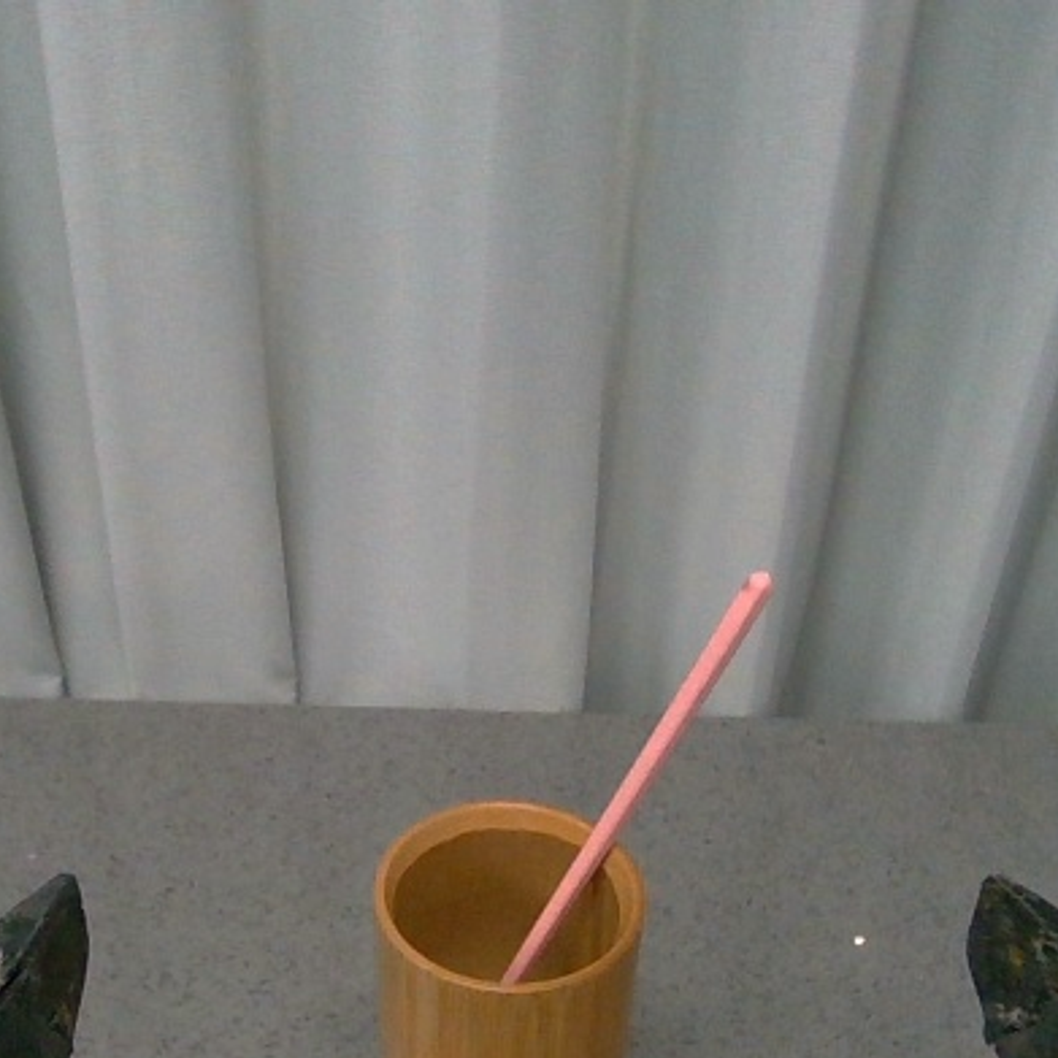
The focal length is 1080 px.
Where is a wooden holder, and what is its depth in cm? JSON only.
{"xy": [512, 1040], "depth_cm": 29.3}
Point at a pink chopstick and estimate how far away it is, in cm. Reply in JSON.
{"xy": [634, 780], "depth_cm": 32.1}
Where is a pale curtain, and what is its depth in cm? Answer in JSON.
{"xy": [366, 326], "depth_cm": 53.0}
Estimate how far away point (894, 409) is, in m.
0.570
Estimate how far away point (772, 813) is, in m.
0.548
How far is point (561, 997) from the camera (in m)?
0.286
